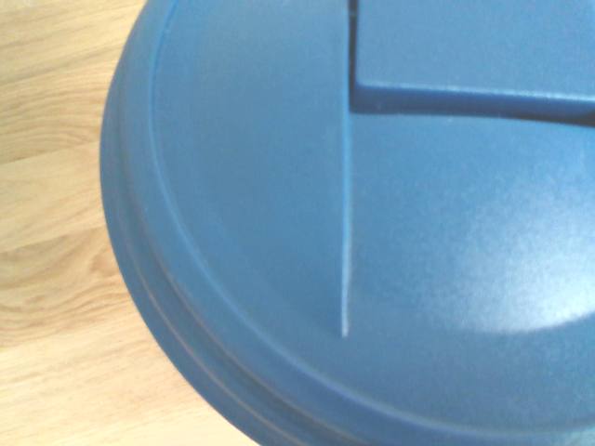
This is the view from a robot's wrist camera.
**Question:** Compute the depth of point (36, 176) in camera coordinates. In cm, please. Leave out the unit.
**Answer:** 32.0

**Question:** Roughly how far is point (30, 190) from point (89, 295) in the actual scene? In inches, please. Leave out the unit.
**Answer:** 2.8

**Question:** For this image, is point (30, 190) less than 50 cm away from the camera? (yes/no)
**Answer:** Yes.

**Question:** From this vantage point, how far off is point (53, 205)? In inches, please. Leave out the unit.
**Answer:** 12.4

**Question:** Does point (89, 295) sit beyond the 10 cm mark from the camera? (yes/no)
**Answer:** Yes.

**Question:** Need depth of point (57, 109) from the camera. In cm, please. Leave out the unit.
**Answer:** 33.4

